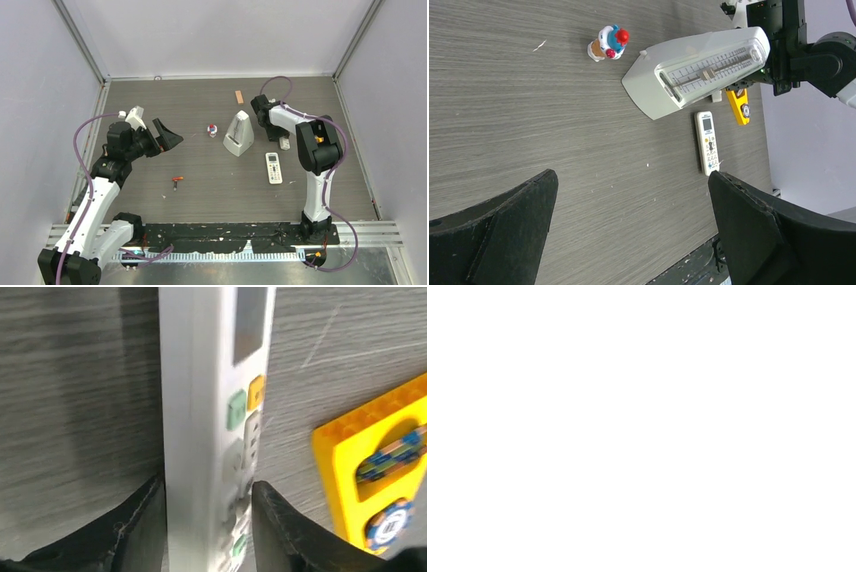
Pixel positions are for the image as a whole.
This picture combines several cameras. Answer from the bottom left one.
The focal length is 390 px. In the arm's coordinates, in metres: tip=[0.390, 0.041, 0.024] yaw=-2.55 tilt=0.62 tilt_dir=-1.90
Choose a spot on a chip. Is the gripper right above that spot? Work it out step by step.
Chip: at (385, 455)
Going straight down, the gripper lands at: (208, 486)
Gap right in the picture: about 0.102 m
Gap up in the picture: about -0.015 m (measured parallel to the ground, though from here the point appears above the landing spot)
Picture right, in the arm's axes = (cos(yaw), sin(yaw)) = (cos(-2.55), sin(-2.55)) = (-0.830, -0.558)
Picture up, in the arm's axes = (-sin(yaw), cos(yaw)) = (0.558, -0.830)
Move = gap right * picture right + gap up * picture up = 0.102 * (-0.830, -0.558) + (-0.015) * (0.558, -0.830) = (-0.093, -0.044) m
Target = tip + move = (0.390, 0.041) + (-0.093, -0.044) = (0.297, -0.003) m
Distance to move = sqrt((-0.093)^2 + (-0.044)^2) = 0.103 m
Lined up (within 0.02 m)? 0.103 >= 0.02, so no
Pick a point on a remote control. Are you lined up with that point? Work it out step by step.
Remote control: at (211, 405)
Going straight down, the gripper lands at: (208, 486)
Gap right in the picture: about -0.010 m
Gap up in the picture: about 0.044 m
Picture right, in the arm's axes = (cos(yaw), sin(yaw)) = (cos(-2.55), sin(-2.55)) = (-0.830, -0.558)
Picture up, in the arm's axes = (-sin(yaw), cos(yaw)) = (0.558, -0.830)
Move = gap right * picture right + gap up * picture up = -0.010 * (-0.830, -0.558) + 0.044 * (0.558, -0.830) = (0.033, -0.031) m
Target = tip + move = (0.390, 0.041) + (0.033, -0.031) = (0.423, 0.010) m
Distance to move = sqrt(0.033^2 + (-0.031)^2) = 0.045 m
Lined up (within 0.02 m)? 0.045 >= 0.02, so no
